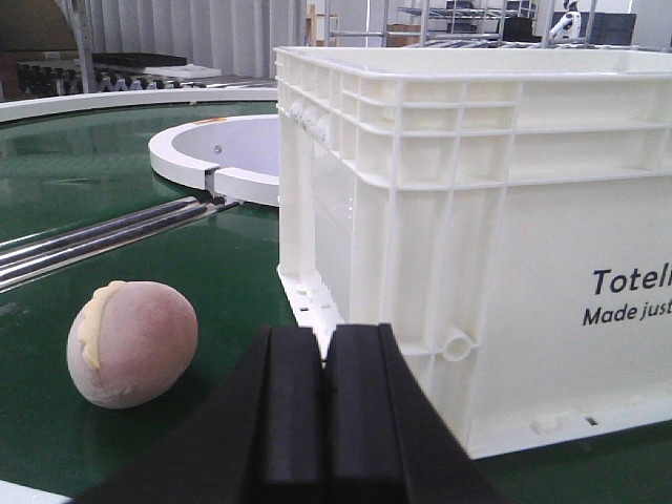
Query: Want the pinkish-brown plush farther from the image centre? Push it from which side, left or right?
Result: right
Query: To centre the white box at (494,263) in the shot, which way should the camera pan, right or left?
Result: right
